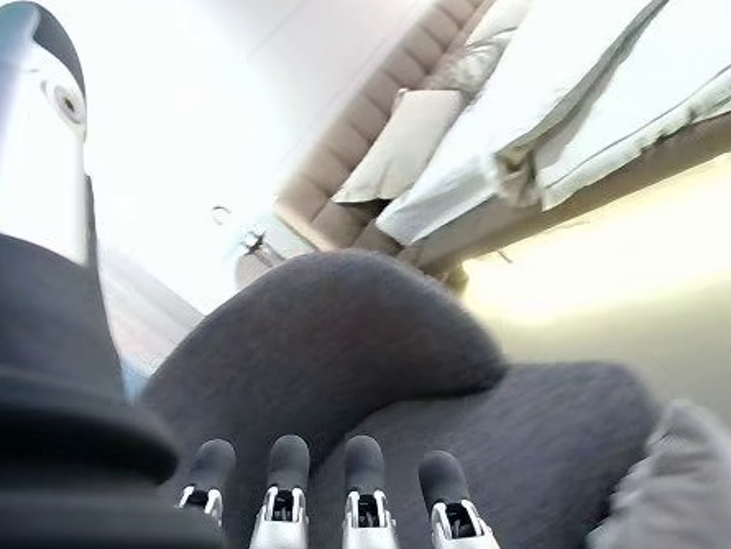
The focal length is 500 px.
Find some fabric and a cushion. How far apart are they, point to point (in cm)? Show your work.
Fabric: pixel (506, 13), depth ~ 259.9 cm
Cushion: pixel (427, 112), depth ~ 242.1 cm
Offset across the image ~ 71.1 cm
Depth offset = 259.9 - 242.1 = 17.8 cm
Distance = sqrt(offset across the image**2 + depth offset**2) = sqrt(71.1**2 + 17.8**2) = 73.3 cm
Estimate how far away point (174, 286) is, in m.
2.164
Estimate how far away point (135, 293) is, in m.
2.091
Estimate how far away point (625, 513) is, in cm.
52.0
